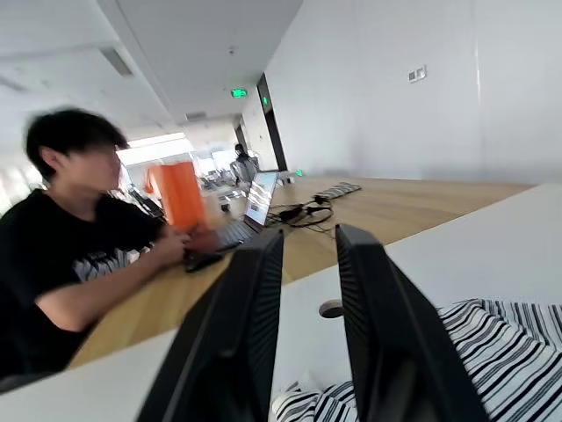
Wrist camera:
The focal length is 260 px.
So how far away from us is point <94, 350> in this picture?
Answer:
47.5 cm
Find the distance between the shirt near <492, 352> and the camera.
Answer:
24.9 cm
Now determine: point <494, 402> or point <500, 360>, which is farther from the camera?
Answer:
Point <500, 360>
Need the closer of point <277, 272> and point <88, 200> to the camera.
Answer:
Point <277, 272>
How far apart, point to point, are point <88, 200> and point <94, 350>?
Answer:
44.8 cm
Estimate the camera's range to point <266, 399>.
Answer:
6.6 cm
what depth is point <32, 135> at
Answer:
66.9 cm
Compute the norm of the vector from point <500, 360> to point <266, 399>.
Answer:
27.4 cm
